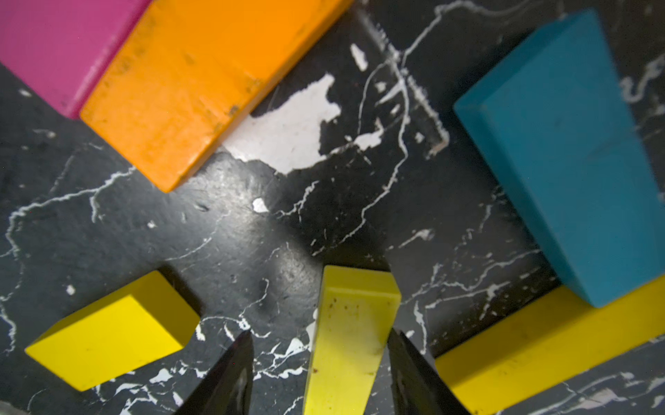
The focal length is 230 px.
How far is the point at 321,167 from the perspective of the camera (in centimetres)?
8.1

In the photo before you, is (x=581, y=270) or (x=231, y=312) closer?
(x=581, y=270)

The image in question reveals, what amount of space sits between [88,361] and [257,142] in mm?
113

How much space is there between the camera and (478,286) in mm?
101

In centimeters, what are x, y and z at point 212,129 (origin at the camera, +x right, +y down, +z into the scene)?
(-3.0, -2.1, 6.4)

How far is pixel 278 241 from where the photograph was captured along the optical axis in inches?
3.65

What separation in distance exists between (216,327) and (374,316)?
0.075 meters

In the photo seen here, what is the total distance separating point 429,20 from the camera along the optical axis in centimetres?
6.6

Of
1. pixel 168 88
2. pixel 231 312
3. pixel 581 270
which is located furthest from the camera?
pixel 231 312

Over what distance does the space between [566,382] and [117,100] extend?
9.03 inches

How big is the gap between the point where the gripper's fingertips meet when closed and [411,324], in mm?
44

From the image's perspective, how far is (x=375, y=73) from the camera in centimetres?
7.1

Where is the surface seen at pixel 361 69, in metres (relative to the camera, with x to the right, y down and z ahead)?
(0.012, -0.040, 0.070)

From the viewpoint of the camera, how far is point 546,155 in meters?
0.065

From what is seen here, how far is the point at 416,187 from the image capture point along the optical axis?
8.4 cm

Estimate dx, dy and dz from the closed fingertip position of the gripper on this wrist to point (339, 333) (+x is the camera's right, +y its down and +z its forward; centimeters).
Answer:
(0.6, -0.6, -0.5)

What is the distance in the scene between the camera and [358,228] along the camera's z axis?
90mm

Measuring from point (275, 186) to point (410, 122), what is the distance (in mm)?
50

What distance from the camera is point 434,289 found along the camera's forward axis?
0.102 meters

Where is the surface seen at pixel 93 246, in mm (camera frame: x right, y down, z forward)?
(-92, 13, 93)

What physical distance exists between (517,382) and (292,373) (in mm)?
104

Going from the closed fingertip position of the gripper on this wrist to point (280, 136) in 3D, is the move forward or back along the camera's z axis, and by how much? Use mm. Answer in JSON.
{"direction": "back", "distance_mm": 18}

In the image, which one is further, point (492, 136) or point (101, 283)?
point (101, 283)

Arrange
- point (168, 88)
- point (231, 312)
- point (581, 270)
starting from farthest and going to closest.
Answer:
point (231, 312)
point (581, 270)
point (168, 88)

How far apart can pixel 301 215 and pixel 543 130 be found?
2.99 inches

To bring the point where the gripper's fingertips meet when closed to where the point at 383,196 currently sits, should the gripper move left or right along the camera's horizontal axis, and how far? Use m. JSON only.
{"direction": "right", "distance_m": 0.021}

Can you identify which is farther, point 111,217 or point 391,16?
point 111,217
